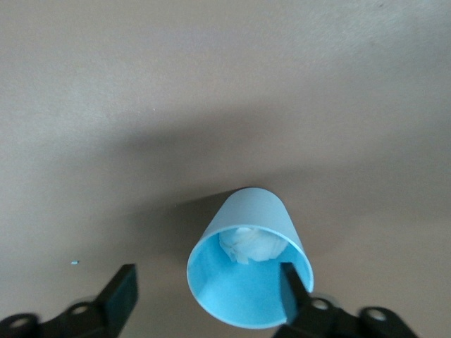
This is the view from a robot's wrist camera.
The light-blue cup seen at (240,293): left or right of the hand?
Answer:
Right, I think.
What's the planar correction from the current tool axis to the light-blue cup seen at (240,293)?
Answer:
Move the gripper 20 millimetres right and 28 millimetres down.
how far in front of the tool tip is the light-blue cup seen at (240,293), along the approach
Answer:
Close to 20 millimetres.
